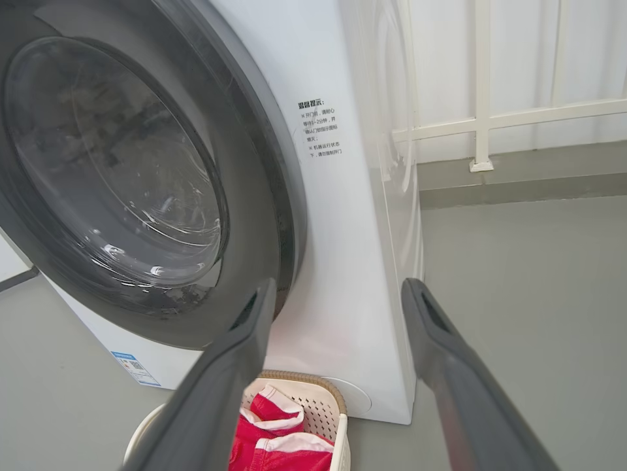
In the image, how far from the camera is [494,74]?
0.989 metres

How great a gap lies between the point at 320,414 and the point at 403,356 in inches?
6.74

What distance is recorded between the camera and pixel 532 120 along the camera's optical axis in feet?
3.233

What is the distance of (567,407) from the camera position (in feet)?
1.536

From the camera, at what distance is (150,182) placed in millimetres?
475

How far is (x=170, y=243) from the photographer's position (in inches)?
20.41

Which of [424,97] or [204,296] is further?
[424,97]

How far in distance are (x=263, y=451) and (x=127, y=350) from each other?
37.7 cm

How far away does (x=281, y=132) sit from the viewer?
28.4 centimetres

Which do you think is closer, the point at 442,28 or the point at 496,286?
the point at 496,286

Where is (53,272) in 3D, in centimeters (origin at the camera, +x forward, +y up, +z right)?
(50.8, -5.8, -40.6)

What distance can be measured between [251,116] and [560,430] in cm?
59.8

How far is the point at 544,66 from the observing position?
0.929m

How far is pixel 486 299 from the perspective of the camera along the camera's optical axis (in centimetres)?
69.5

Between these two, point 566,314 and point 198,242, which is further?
point 566,314

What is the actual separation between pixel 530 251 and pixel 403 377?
568mm

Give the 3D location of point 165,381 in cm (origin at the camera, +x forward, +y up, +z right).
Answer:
(67.9, -30.6, -30.9)

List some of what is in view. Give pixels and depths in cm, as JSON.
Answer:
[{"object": "white railing", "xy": [563, 108], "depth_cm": 94.6}]
